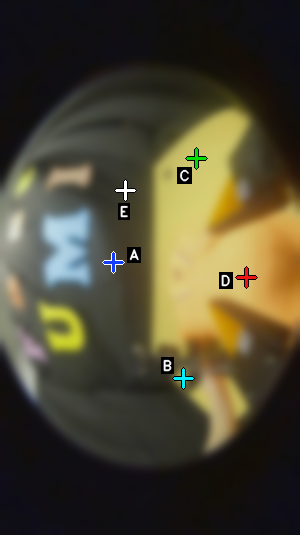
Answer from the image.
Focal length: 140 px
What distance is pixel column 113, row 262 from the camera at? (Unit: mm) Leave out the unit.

590

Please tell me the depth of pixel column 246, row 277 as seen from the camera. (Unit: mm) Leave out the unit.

234

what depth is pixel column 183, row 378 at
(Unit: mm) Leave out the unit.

417

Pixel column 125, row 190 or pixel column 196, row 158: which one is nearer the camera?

pixel column 196, row 158

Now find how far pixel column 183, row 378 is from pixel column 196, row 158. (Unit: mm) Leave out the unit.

865

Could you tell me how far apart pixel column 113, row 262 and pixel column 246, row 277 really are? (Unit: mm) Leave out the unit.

580

